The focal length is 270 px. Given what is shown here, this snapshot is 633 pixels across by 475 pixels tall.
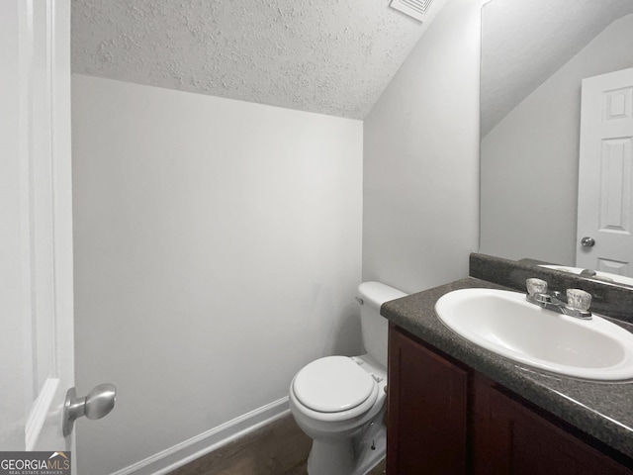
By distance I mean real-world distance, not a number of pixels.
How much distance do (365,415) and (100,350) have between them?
1.16m

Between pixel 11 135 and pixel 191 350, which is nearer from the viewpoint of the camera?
pixel 11 135

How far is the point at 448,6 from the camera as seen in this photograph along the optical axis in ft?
4.19

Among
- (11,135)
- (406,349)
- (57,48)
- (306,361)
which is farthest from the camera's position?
(306,361)

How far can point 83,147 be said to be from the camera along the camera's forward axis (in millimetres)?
1059

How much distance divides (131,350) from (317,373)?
861 millimetres

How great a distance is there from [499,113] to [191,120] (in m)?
1.36

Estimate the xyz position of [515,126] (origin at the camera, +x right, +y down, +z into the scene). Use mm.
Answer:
(813, -454, 1111)

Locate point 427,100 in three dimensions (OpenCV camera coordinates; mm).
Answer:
(565, -696, 1385)

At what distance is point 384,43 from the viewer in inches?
54.0

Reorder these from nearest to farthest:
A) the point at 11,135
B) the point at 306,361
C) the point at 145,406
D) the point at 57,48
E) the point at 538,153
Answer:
the point at 11,135 < the point at 57,48 < the point at 538,153 < the point at 145,406 < the point at 306,361

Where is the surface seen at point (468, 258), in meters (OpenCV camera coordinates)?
(0.72, 0.10, 1.29)

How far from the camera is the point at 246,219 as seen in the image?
1.45 m

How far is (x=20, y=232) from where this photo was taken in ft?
1.06

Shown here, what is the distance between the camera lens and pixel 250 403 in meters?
1.56

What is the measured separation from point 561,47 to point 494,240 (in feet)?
2.43

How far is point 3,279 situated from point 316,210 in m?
1.45

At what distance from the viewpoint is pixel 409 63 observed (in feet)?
4.80

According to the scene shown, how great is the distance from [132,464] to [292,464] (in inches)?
29.1

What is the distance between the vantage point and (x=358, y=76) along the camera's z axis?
149cm

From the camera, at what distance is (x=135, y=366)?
1.23 m

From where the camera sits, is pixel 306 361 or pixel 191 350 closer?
pixel 191 350

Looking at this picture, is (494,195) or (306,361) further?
(306,361)
